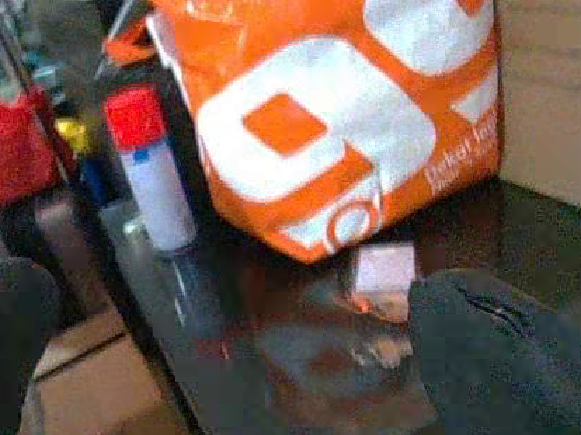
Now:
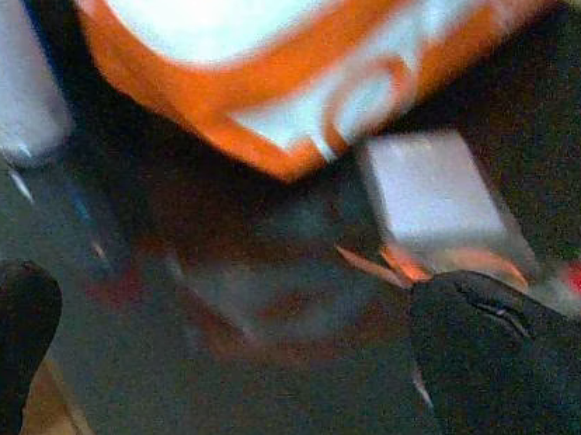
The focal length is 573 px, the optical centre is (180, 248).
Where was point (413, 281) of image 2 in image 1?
[362, 311]
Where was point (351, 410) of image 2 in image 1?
[318, 366]
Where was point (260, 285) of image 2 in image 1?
[285, 314]
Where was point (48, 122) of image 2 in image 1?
[182, 232]
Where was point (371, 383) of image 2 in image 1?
[331, 355]
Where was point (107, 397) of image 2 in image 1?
[198, 361]
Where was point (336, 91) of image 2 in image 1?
[333, 217]
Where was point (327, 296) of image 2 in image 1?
[318, 318]
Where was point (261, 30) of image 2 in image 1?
[288, 185]
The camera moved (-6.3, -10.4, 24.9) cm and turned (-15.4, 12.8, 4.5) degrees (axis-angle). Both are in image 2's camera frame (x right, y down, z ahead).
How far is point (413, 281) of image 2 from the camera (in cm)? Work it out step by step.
Same point in image 1: (362, 311)
Lens distortion: small
With the camera's turn undone = (362, 311) rotated by (15.4, -12.8, -4.5) degrees = (227, 147)
Shift in x = 227 - 413 = -186 px
Pixels from centre = 227 - 180 = 47 px
Depth = (focal length × move right - pixels from centre × move ahead) / shift = (573 × (-6.3) - 47 × 24.9) / (-186) = (-3609.9 - 1170.3) / (-186) = -4780.2 / (-186) = 25.7 cm
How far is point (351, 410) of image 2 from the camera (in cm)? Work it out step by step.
Same point in image 1: (318, 366)
Lens distortion: small
With the camera's turn undone = (318, 366) rotated by (15.4, -12.8, -4.5) degrees = (188, 203)
Shift in y = 203 - 410 = -207 px
Pixels from centre = 203 - 248 = -45 px
Depth = (focal length × move down - pixels from centre × move ahead) / shift = (573 × (-10.4) - (-45) × 24.9) / (-207) = (-5959.2 - (-1120.5)) / (-207) = -4838.7 / (-207) = 23.4 cm
